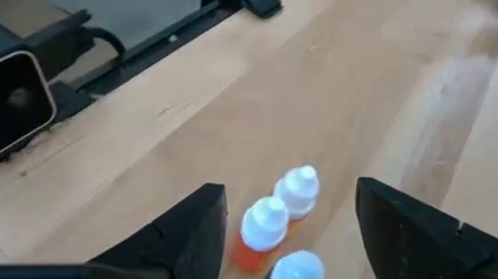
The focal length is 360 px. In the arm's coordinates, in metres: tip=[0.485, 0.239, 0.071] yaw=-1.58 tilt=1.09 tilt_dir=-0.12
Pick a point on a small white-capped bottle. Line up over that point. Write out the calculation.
Small white-capped bottle: pixel (296, 188)
Where the gripper would land: (268, 235)
Offset right in the image ≈ 0.010 m
Offset up in the image ≈ 0.018 m
Image right, in the arm's axes = (cos(yaw), sin(yaw)) = (cos(-1.58), sin(-1.58)) = (-0.009, -1.000)
Image up, in the arm's axes = (-sin(yaw), cos(yaw)) = (1.000, -0.009)
Move = offset right × image right + offset up × image up = 0.010 × (-0.009, -1.000) + 0.018 × (1.000, -0.009) = (0.018, -0.010) m
New position = tip + move = (0.485, 0.239) + (0.018, -0.010) = (0.503, 0.229) m
Distance to move = √(0.018² + (-0.010)²) = 0.021 m
Lined up to begin with (within 0.02 m)? 0.021 ≥ 0.02, so no
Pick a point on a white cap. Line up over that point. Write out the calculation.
White cap: pixel (296, 275)
Where the gripper would land: (268, 235)
Offset right in the image ≈ 0.009 m
Offset up in the image ≈ -0.014 m
Image right, in the arm's axes = (cos(yaw), sin(yaw)) = (cos(-1.58), sin(-1.58)) = (-0.009, -1.000)
Image up, in the arm's axes = (-sin(yaw), cos(yaw)) = (1.000, -0.009)
Move = offset right × image right + offset up × image up = 0.009 × (-0.009, -1.000) + (-0.014) × (1.000, -0.009) = (-0.014, -0.009) m
New position = tip + move = (0.485, 0.239) + (-0.014, -0.009) = (0.471, 0.230) m
Distance to move = √((-0.014)² + (-0.009)²) = 0.017 m
Lined up to begin with (within 0.02 m)? 0.017 < 0.02, so yes
